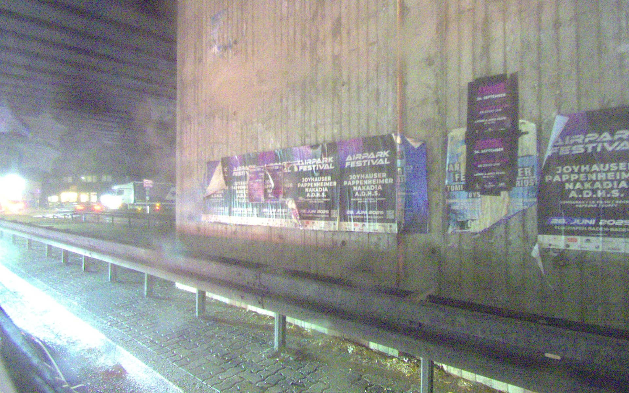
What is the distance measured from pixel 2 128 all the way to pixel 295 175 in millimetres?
19498

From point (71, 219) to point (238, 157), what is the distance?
23372 mm

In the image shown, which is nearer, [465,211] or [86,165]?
[465,211]

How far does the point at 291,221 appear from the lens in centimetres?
352

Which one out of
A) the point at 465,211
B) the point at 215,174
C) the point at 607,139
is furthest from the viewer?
the point at 215,174

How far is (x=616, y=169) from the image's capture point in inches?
75.5

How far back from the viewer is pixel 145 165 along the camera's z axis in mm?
32499

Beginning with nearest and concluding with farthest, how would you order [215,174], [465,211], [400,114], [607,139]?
[607,139] → [465,211] → [400,114] → [215,174]

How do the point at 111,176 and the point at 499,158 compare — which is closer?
the point at 499,158

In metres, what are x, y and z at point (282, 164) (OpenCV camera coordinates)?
(-0.29, -0.33, 3.61)

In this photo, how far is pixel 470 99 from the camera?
95.0 inches

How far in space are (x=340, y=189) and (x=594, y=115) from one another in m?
1.89

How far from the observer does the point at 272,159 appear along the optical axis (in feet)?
12.3

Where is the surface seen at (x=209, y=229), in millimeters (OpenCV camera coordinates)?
(-1368, 447, 4457)

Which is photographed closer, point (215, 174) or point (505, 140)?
point (505, 140)

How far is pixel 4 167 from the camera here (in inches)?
1855

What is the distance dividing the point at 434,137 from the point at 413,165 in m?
0.28

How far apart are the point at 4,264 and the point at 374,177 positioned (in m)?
8.53

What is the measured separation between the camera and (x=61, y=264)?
6.92 metres

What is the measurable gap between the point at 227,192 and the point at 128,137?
16.6 meters

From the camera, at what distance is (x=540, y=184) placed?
215 cm

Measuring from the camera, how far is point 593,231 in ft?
6.41

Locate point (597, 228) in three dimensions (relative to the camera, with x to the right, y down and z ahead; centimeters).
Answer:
(172, 19, 195)
